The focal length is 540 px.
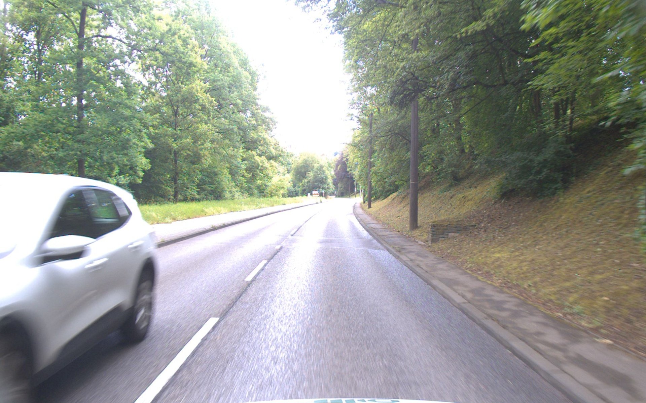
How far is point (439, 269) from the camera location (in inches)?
428

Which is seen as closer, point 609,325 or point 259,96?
point 609,325

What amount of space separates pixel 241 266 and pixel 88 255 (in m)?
7.53

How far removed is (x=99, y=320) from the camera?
14.5ft

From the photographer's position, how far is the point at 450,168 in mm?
27006

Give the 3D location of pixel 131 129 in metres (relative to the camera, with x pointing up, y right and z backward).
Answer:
(3.44, -10.27, -28.37)

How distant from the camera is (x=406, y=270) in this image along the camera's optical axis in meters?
11.5

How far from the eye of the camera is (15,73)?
1361 inches

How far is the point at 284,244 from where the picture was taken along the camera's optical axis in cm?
1740

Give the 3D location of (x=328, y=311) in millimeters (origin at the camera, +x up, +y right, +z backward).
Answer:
(-1471, -2, -7419)

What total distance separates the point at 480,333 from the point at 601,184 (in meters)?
6.69

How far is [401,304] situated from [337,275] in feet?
9.81

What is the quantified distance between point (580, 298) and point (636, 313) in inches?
37.8

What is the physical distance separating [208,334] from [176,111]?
1611 inches

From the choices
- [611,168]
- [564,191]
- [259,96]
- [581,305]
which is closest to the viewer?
[581,305]

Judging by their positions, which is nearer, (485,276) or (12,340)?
(12,340)

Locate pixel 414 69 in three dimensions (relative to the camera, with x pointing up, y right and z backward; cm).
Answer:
(326, 228, -1441)

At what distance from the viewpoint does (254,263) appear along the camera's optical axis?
40.9 feet

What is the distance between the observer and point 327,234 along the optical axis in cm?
2202

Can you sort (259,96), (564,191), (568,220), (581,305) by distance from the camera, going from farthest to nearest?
(259,96) > (564,191) > (568,220) > (581,305)

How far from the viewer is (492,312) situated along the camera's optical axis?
22.8 feet

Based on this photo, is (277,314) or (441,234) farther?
(441,234)

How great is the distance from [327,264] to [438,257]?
107 inches
